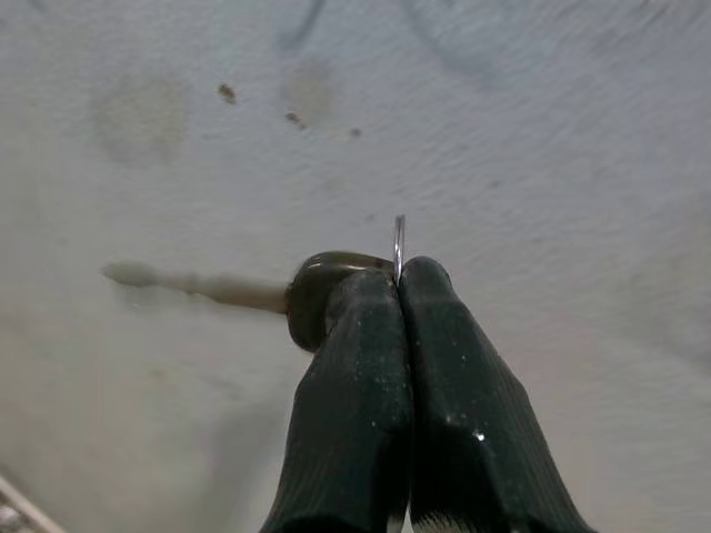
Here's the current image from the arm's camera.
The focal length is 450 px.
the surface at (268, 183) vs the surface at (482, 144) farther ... The surface at (268, 183).
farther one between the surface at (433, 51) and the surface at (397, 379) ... The surface at (433, 51).
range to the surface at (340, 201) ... 17.9 cm.
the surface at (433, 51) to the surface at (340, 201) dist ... 6.4 cm.
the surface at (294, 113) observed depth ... 17.5 cm.
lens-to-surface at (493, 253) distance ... 16.1 cm.
